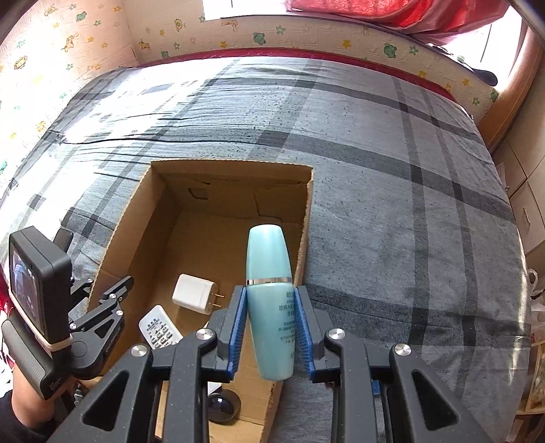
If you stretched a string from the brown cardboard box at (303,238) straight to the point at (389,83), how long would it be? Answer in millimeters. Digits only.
753
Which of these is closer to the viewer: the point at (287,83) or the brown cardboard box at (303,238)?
brown cardboard box at (303,238)
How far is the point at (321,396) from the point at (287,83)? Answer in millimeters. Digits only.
740
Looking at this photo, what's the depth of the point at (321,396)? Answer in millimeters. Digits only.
199
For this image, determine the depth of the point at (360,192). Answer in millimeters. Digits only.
357
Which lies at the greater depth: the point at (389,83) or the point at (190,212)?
point at (389,83)
